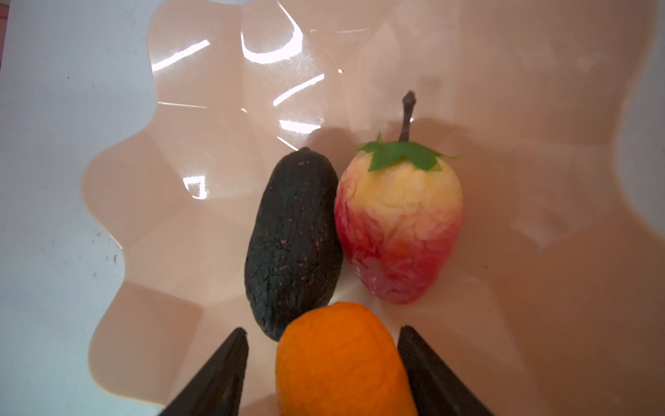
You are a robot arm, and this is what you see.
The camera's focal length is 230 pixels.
If I want to set a napkin beside the green-capped strawberry seen at (x=396, y=231) on the side facing the rough dark avocado seen at (x=293, y=244), which side of the green-capped strawberry seen at (x=396, y=231) is that in the image, left or right?
Answer:
Left.
Sweeping a vertical line from the image's left edge toward its right, would it reach the rough dark avocado seen at (x=293, y=244) before the green-capped strawberry seen at (x=396, y=231)?
Answer:
Yes.
